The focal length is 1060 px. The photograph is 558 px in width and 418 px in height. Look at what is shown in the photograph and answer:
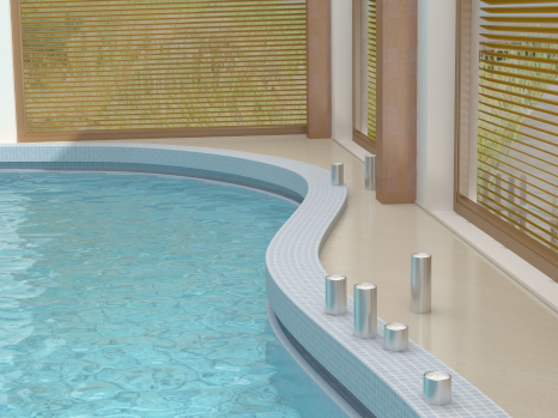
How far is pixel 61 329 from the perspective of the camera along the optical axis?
6.67 m

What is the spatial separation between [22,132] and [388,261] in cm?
841

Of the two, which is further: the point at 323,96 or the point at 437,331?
the point at 323,96

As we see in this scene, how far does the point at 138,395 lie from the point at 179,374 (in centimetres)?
39

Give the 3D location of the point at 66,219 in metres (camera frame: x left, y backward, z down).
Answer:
(2.09, -10.30, 0.11)

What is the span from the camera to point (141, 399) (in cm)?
548

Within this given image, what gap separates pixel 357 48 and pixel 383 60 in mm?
4557

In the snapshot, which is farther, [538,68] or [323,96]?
[323,96]

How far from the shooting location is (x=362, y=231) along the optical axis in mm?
8357

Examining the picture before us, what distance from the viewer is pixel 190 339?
255 inches

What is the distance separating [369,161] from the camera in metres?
10.2

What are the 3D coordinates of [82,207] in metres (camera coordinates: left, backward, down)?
(2.05, -10.93, -0.01)

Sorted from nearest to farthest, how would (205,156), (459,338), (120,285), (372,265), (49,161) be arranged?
(459,338)
(372,265)
(120,285)
(205,156)
(49,161)

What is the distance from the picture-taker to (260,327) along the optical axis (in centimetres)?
673

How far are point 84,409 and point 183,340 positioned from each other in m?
1.22

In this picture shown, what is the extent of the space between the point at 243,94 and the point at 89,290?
557 inches

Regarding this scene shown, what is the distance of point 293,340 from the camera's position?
647 cm

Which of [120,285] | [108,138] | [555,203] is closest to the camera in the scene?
[120,285]

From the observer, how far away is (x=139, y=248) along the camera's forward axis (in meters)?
9.00

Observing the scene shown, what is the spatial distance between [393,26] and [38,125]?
16.5 metres

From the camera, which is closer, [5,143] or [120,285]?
[120,285]

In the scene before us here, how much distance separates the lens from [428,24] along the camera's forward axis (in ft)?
29.2

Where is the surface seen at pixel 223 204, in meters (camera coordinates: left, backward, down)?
(0.58, -11.05, -0.05)
